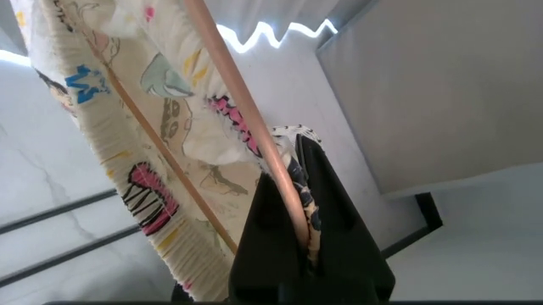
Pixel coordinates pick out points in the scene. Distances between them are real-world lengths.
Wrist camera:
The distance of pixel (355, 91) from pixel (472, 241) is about 77.3 centimetres.
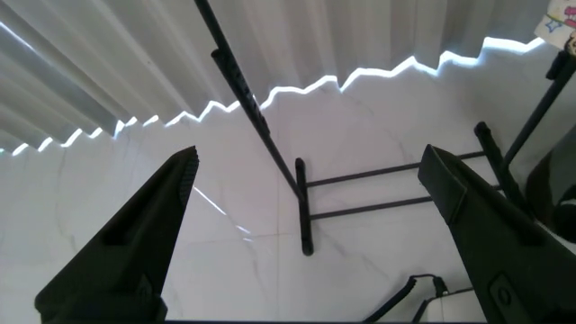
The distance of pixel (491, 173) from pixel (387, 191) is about 36.2 centimetres.
